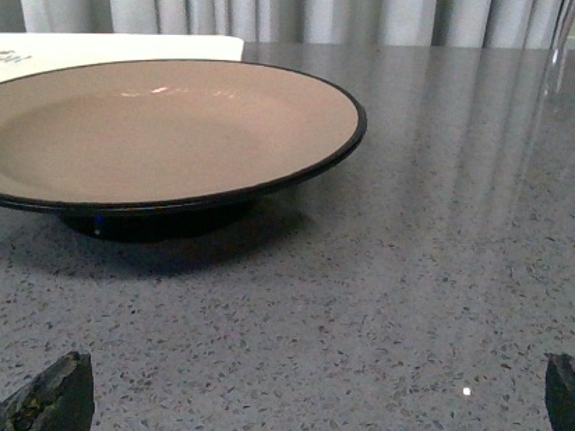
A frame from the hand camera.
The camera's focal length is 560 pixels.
* **the plate at (145,137) L-R distance from jaws:** left: 0.08 m
* **the plate at (145,137) depth along approach from the gripper tips:** 0.25 m
